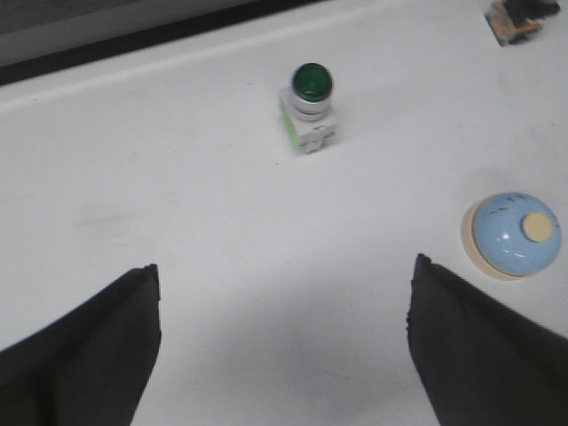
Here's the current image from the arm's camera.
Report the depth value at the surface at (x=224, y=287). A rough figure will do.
About 30 centimeters.
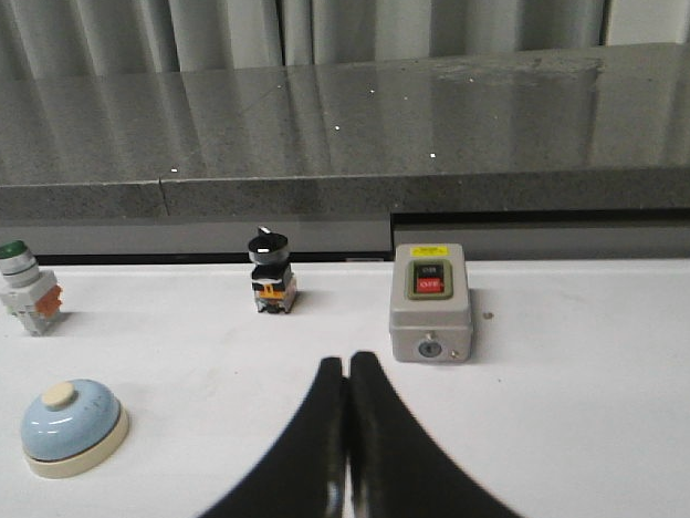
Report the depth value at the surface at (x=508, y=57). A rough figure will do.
About 94 centimeters.
